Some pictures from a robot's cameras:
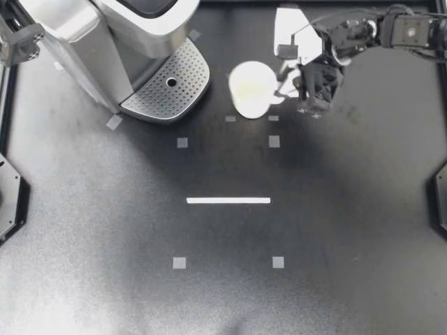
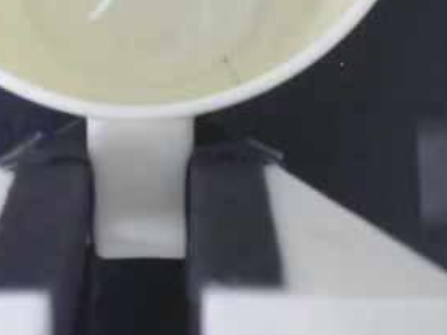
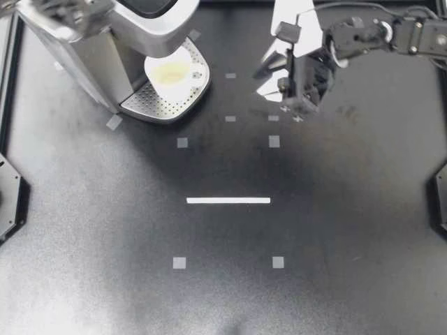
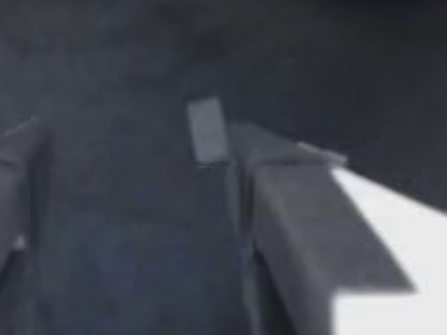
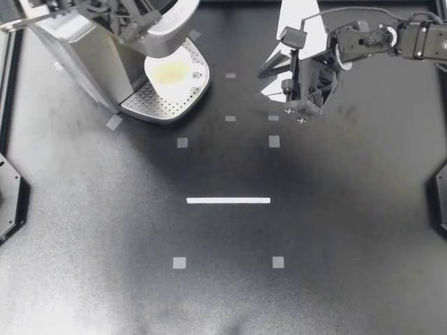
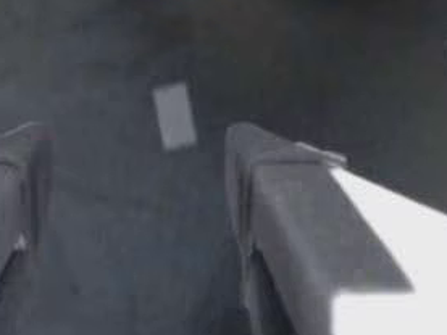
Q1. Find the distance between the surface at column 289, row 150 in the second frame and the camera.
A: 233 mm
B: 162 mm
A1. A

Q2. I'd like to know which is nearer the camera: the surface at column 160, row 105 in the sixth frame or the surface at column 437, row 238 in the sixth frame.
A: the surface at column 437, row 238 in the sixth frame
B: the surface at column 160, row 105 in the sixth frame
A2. A

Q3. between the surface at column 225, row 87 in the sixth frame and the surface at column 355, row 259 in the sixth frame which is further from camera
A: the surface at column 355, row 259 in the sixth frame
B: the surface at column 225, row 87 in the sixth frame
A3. B

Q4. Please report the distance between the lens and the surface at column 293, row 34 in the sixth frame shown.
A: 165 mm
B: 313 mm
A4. B

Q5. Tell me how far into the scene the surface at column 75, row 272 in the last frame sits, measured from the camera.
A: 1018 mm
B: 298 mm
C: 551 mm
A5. B

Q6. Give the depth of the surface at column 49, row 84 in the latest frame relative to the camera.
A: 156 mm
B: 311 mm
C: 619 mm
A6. B

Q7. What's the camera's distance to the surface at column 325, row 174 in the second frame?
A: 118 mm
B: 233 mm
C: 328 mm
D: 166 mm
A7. B

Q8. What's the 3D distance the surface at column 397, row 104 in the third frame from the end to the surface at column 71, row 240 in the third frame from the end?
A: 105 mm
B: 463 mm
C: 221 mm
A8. A

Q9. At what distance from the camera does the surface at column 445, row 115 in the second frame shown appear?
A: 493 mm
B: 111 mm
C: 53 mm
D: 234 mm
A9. D

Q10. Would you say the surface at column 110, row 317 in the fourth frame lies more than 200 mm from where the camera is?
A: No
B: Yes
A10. B

